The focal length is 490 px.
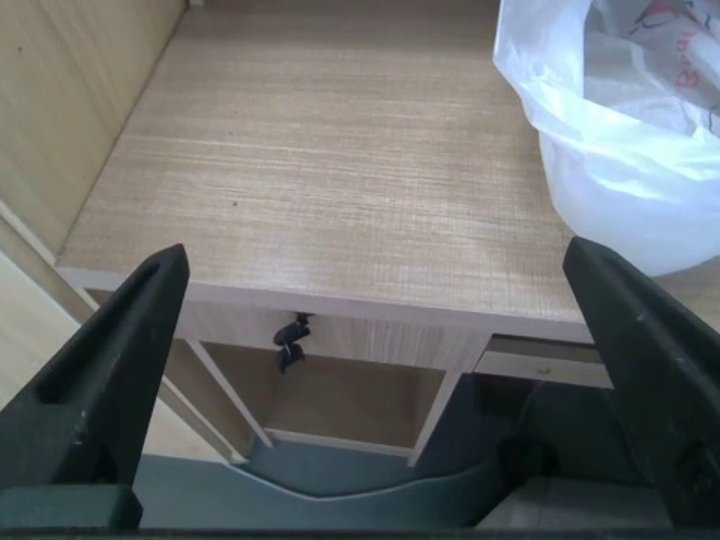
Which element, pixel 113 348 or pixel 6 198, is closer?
pixel 113 348

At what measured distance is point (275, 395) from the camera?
0.801m

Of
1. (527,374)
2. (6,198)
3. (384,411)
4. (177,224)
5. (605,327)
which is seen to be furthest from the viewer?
(384,411)

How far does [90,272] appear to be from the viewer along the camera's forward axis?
1.005 feet

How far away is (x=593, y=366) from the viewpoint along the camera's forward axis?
1.224 ft

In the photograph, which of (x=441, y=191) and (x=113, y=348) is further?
(x=441, y=191)

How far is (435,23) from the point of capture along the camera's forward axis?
44.1 cm

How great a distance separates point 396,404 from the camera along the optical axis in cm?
80.6

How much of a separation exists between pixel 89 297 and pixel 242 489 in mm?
597

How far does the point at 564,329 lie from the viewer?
0.297 m

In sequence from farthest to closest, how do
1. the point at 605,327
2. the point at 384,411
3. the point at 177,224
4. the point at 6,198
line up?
the point at 384,411, the point at 177,224, the point at 6,198, the point at 605,327

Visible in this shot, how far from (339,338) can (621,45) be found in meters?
0.327

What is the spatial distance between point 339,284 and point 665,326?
214 mm

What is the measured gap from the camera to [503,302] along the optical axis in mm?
297

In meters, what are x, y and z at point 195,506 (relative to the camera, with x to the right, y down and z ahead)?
(-0.280, 0.403, 0.806)

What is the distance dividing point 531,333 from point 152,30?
0.378 meters

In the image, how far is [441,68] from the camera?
1.341ft

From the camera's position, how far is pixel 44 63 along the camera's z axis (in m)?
0.281

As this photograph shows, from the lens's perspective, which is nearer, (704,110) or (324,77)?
(704,110)

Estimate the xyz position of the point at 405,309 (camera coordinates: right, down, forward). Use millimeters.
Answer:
(27, 25, 302)

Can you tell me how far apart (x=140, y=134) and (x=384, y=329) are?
0.238 m

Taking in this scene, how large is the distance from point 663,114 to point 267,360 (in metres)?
0.596

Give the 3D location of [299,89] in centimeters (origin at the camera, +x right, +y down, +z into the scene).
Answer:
(-5.0, -14.6, 39.4)
